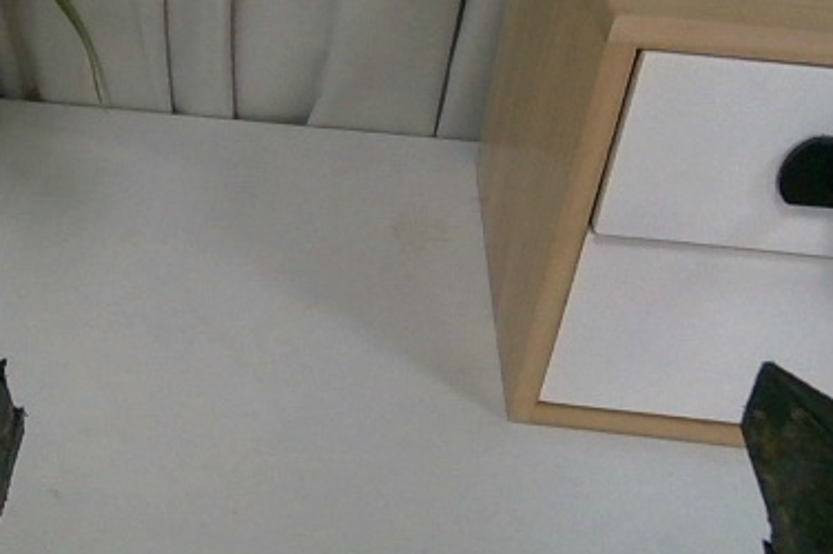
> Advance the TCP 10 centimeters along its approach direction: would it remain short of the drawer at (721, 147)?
yep
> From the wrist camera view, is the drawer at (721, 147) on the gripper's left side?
nope
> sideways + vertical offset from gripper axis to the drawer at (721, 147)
right: 15.8 centimeters; down: 7.3 centimeters
